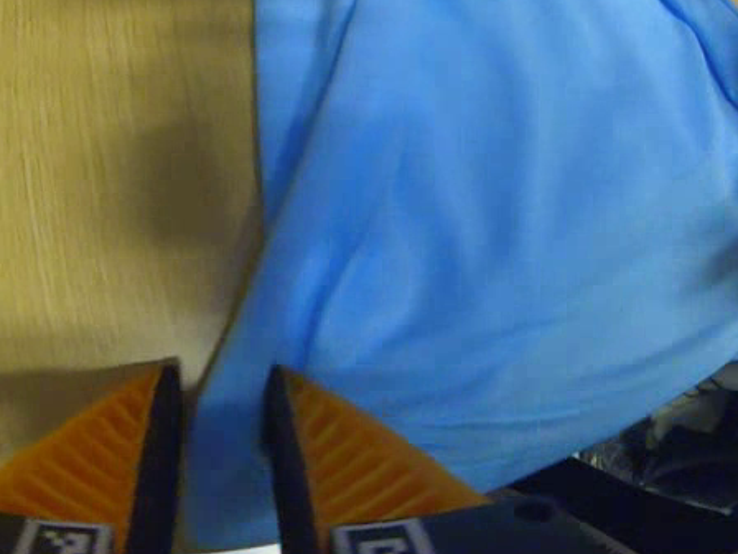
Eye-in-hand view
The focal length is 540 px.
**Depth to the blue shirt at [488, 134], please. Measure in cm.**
17.3 cm.

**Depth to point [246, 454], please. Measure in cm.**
14.6 cm.

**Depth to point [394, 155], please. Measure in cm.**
16.2 cm.

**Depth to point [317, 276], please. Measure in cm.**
15.3 cm.

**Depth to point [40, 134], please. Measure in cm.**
13.2 cm.

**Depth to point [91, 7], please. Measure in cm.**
13.6 cm.

